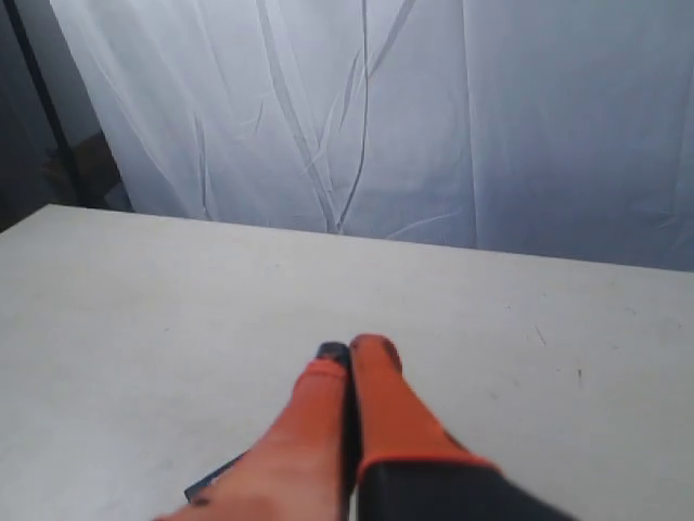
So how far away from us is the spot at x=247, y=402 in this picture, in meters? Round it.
0.53 m
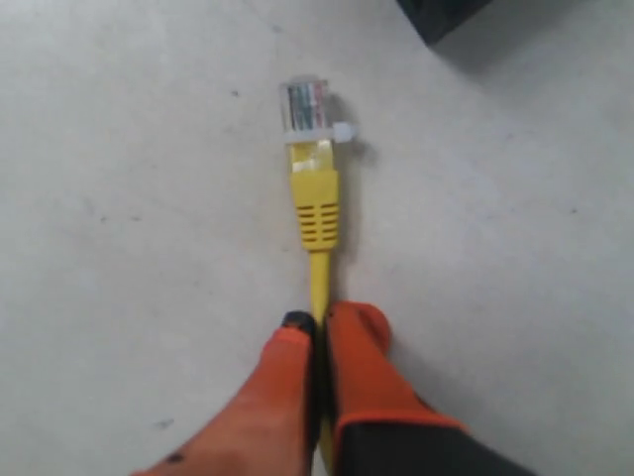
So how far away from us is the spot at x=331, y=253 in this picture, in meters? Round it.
0.12 m
